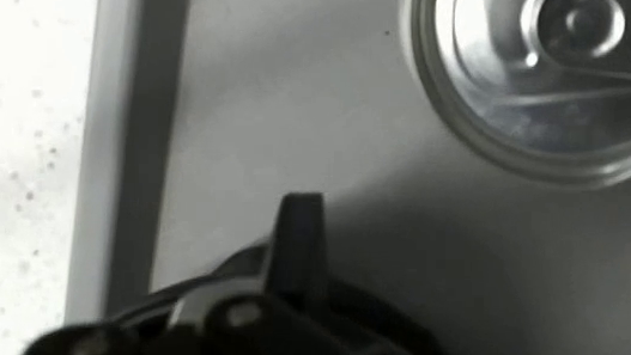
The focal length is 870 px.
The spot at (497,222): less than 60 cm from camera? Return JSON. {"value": true}
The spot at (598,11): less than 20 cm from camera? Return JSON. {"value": true}
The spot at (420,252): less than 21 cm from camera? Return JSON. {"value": false}
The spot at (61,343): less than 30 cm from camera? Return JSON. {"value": true}
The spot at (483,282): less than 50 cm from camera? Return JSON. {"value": true}
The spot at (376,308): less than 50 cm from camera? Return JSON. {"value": true}
